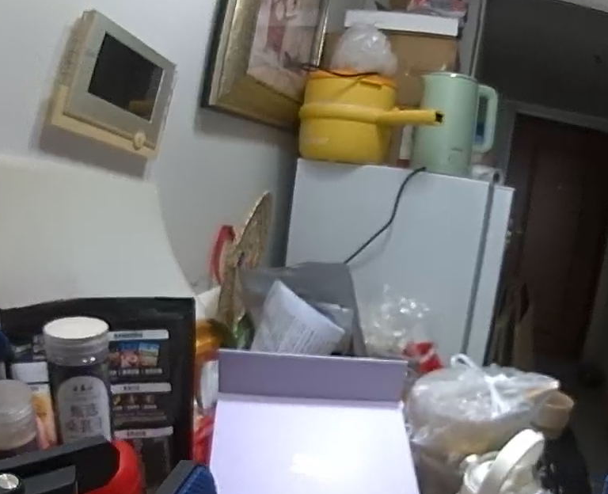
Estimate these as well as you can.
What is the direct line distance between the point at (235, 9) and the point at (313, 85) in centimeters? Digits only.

33.1

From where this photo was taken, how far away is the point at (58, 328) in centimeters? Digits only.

36.8

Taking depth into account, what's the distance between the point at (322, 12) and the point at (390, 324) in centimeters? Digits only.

85.6

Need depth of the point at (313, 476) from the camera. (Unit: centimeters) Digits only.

46.4

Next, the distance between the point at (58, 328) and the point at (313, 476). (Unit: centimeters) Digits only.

29.1

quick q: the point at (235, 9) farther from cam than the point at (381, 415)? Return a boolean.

true

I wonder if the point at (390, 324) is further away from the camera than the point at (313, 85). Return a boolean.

false

